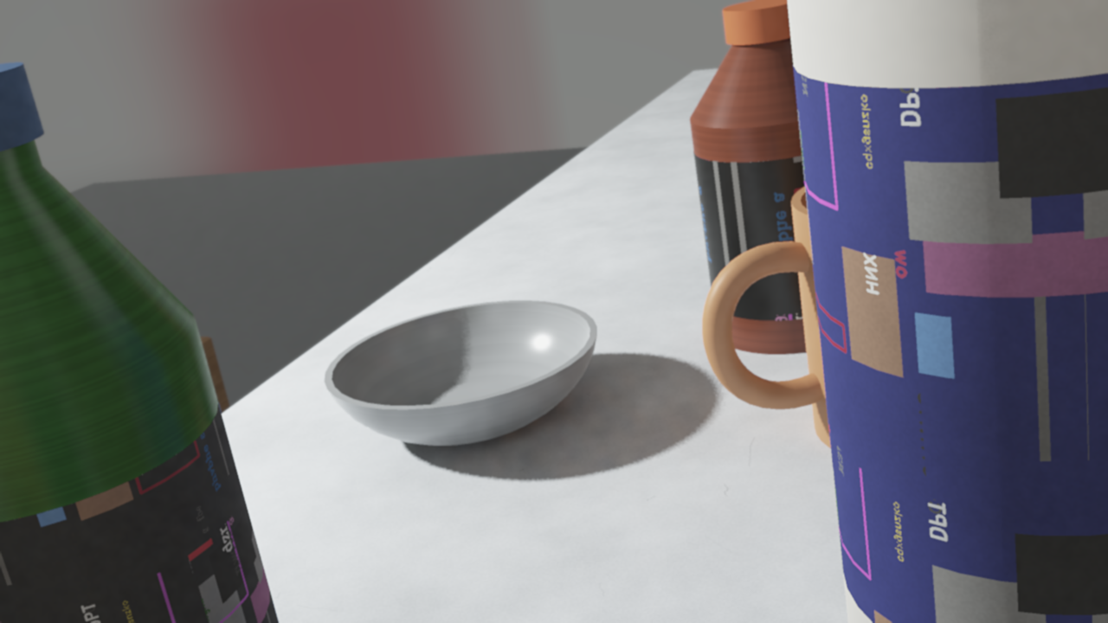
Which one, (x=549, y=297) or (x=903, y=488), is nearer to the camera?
(x=903, y=488)

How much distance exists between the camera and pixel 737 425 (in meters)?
0.452

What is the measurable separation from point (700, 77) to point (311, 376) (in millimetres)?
669

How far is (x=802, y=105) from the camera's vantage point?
238 millimetres

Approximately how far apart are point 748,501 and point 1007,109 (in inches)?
8.68

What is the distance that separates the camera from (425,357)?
0.530 metres

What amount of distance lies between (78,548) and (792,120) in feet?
1.074

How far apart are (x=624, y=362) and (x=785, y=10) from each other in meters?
0.157

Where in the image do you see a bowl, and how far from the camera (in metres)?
(464, 370), 0.528 metres

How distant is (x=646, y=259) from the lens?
25.81 inches

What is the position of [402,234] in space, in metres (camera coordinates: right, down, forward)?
(-0.528, -0.269, 4.329)

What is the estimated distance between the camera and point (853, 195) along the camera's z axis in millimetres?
225

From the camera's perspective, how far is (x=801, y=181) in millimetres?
481

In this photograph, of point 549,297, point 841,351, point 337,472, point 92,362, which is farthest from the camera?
point 549,297

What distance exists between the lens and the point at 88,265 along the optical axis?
227 mm

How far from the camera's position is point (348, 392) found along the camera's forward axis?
1.614 ft

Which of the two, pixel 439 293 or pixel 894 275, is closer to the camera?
pixel 894 275

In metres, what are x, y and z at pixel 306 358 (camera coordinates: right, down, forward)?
(-0.118, 0.023, 0.595)
